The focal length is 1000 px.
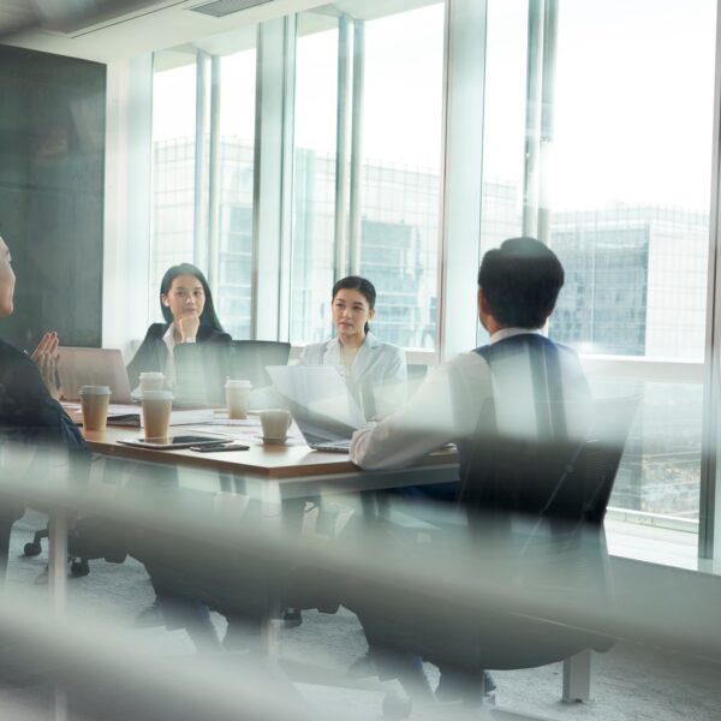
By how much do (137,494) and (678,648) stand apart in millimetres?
1717

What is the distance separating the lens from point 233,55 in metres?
5.28

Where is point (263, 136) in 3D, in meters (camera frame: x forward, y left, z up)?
(4.84, 0.47, 1.09)

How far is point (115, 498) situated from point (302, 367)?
0.74 m

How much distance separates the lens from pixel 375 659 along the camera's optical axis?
6.64 feet

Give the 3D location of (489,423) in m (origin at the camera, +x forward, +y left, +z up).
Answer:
(1.52, -0.20, -0.10)

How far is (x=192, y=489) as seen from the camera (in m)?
2.65

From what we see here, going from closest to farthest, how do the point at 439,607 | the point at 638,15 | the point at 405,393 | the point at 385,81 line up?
the point at 439,607
the point at 405,393
the point at 638,15
the point at 385,81

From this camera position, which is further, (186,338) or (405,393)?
(186,338)

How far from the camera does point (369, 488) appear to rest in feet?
6.18

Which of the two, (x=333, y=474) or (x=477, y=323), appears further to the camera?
(x=477, y=323)

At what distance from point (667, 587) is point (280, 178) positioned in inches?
111

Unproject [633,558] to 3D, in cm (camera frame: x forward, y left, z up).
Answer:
(315, -86, -62)

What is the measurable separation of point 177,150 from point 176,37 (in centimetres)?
80

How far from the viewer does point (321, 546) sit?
2.22 metres

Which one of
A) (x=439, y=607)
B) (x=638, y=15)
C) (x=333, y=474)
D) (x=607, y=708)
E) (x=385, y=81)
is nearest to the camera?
(x=439, y=607)

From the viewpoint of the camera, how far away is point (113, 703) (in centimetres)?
214

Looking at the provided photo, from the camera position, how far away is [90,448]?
6.88ft

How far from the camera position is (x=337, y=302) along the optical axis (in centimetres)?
331

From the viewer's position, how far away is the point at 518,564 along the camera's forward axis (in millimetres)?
1525

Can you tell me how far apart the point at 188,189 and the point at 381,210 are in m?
1.43

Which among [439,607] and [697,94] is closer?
[439,607]

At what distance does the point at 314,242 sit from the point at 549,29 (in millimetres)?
1669
